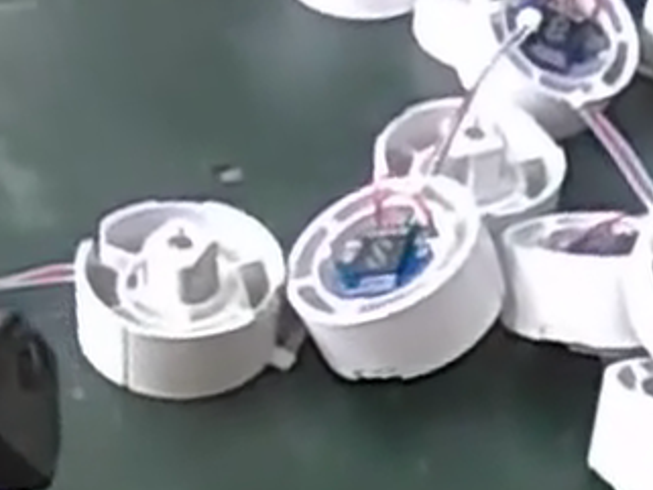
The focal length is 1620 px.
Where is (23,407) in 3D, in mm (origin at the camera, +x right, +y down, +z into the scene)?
(-57, 31, 306)

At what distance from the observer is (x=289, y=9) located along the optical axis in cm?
59.5

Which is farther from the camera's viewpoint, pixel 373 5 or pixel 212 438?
pixel 373 5

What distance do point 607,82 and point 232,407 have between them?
173 mm

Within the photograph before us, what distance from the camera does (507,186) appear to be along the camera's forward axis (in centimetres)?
48.3

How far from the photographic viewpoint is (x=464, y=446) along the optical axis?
41.9cm

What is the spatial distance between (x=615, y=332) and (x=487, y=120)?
0.086 metres

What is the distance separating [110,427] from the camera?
0.420 metres

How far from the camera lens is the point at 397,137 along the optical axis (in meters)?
0.486

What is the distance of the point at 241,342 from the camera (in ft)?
1.395

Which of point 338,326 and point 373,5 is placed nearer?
point 338,326

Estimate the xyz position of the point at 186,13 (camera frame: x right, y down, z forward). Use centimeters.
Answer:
(-5.1, -8.4, 59.1)

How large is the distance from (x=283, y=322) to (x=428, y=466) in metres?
0.060

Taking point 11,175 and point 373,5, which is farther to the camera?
point 373,5

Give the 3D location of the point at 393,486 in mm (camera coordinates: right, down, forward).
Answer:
(17, 61, 404)

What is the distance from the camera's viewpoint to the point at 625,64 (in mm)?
522

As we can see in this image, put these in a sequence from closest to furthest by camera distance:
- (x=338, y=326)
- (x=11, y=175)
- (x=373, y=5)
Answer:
(x=338, y=326) → (x=11, y=175) → (x=373, y=5)

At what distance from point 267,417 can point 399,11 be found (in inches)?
7.90

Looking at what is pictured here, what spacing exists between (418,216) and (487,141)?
49 mm

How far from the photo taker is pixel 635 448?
381 mm

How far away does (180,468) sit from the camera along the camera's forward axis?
41.2 centimetres

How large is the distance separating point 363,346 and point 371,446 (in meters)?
0.026

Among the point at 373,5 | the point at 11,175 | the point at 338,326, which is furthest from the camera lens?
the point at 373,5
